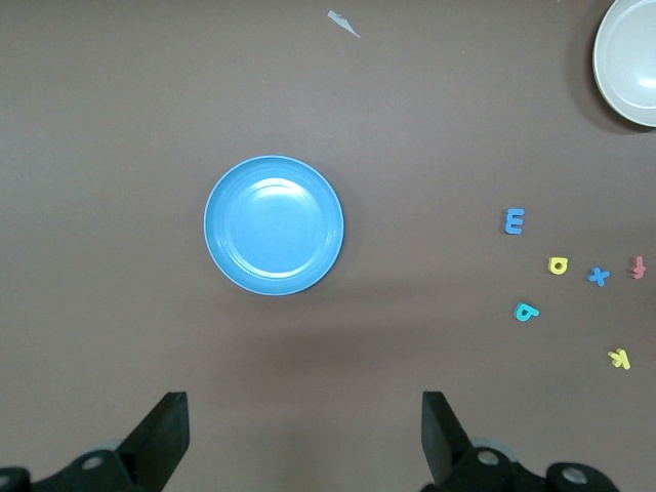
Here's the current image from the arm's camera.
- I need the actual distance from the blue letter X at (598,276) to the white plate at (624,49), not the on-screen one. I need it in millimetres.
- 315 mm
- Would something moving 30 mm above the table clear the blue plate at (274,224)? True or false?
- true
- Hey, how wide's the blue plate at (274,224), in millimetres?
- 197 mm
